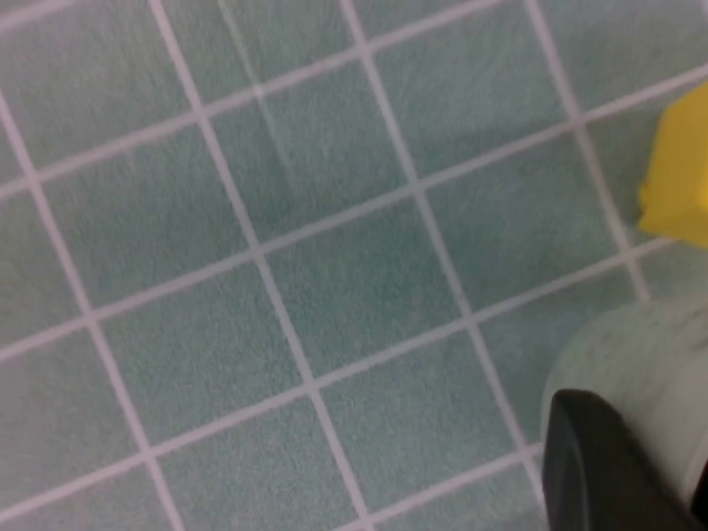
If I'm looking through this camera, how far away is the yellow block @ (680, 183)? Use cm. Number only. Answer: 18.3
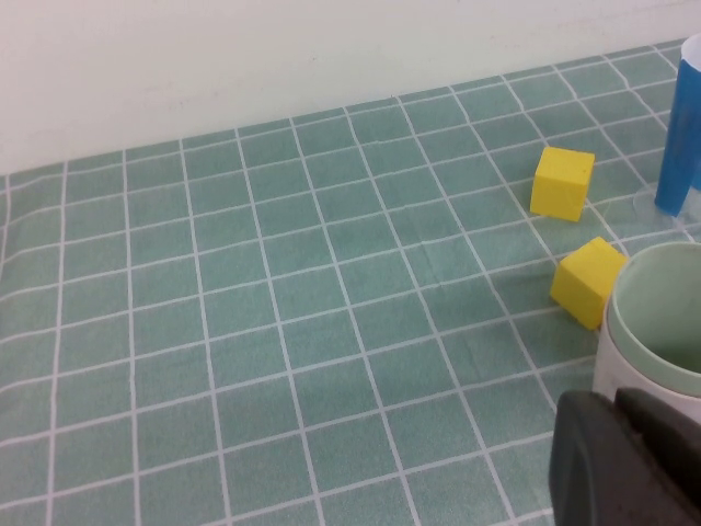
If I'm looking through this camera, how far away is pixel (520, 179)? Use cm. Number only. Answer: 53.4
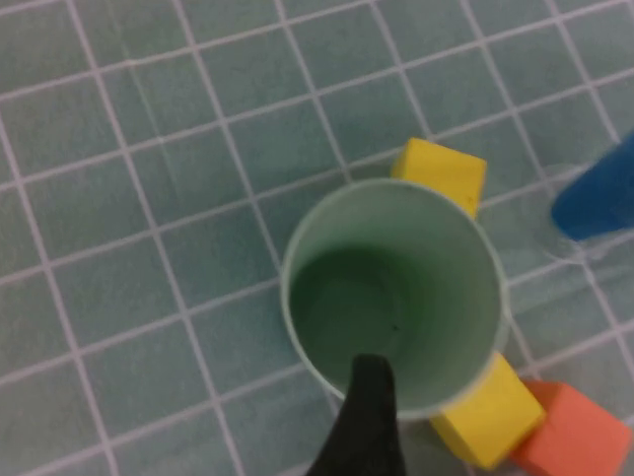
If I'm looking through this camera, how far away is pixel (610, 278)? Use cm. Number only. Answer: 32.6
